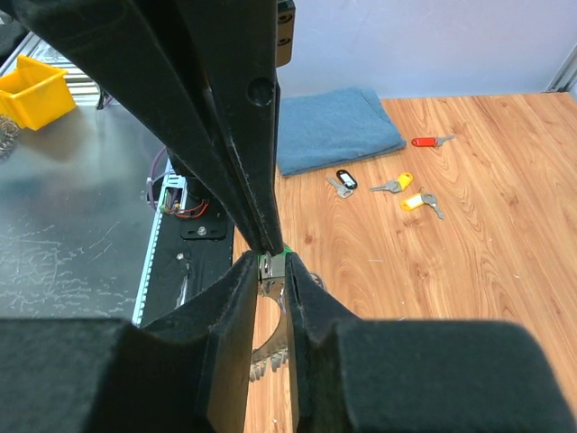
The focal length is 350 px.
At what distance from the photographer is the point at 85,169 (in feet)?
2.09

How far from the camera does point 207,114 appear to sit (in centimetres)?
10.4

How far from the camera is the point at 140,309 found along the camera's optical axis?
0.48 meters

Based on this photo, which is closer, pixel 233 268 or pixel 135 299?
pixel 233 268

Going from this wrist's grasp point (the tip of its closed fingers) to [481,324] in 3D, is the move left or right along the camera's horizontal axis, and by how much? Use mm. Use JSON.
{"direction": "right", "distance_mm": 25}

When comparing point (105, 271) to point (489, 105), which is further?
point (489, 105)

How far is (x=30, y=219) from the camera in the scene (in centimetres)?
57.0

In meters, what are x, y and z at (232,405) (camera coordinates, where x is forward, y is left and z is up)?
(0.079, 0.012, -0.043)

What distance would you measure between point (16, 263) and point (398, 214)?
59.4 centimetres

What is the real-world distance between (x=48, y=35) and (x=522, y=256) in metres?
0.61

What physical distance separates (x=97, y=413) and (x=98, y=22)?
2.79 inches

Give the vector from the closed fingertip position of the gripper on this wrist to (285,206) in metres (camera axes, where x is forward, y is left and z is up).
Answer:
(0.433, -0.006, 0.033)

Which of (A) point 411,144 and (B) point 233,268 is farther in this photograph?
(A) point 411,144

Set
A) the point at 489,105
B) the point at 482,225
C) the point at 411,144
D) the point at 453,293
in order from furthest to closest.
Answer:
1. the point at 489,105
2. the point at 411,144
3. the point at 482,225
4. the point at 453,293

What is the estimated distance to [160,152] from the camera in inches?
25.54

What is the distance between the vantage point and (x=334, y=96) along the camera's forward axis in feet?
2.40

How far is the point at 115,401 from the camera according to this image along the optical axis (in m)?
0.03

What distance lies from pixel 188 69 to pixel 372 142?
0.58 meters

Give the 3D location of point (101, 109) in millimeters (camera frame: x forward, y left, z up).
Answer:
(741, 393, 223)

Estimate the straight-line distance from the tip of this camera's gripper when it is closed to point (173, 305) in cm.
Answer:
37.7

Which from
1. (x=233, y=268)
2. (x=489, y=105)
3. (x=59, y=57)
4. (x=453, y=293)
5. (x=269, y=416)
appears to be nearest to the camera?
(x=233, y=268)

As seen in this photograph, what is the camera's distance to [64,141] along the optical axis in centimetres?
68.3

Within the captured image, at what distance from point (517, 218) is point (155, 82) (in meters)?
0.62

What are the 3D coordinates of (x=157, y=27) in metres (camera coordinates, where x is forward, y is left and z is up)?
(0.076, 0.028, 0.041)

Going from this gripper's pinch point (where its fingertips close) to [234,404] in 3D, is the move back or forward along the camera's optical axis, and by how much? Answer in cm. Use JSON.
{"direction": "back", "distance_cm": 6.5}

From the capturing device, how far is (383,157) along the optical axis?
647mm

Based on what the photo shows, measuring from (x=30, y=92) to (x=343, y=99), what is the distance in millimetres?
600
